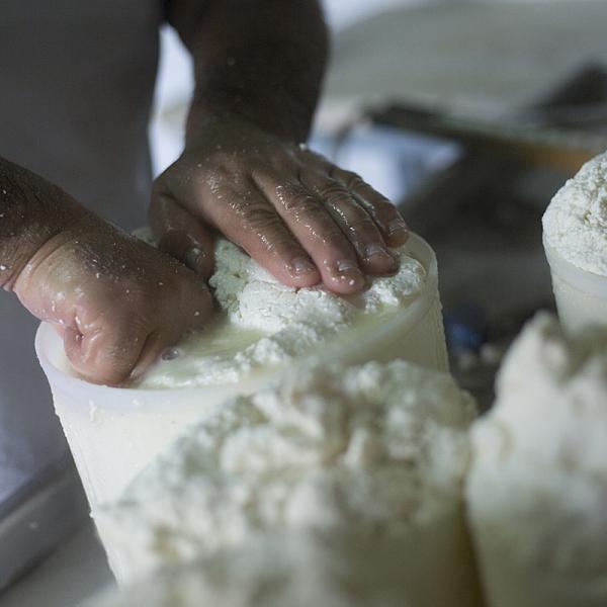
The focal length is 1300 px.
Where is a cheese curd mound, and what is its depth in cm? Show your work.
Pixel: (310, 472)
Edge pixels: (97, 512), (467, 442)
Apparent size = √((467 − 97)² + (512 − 442)²) = 377 px
True size ≈ 21.0 cm
Depth = focal length × true size ÷ apparent size = 1300 × 21.0 ÷ 377 = 72.4 cm
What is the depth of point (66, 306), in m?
0.931
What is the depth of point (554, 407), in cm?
67.9
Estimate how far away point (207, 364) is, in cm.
90.6
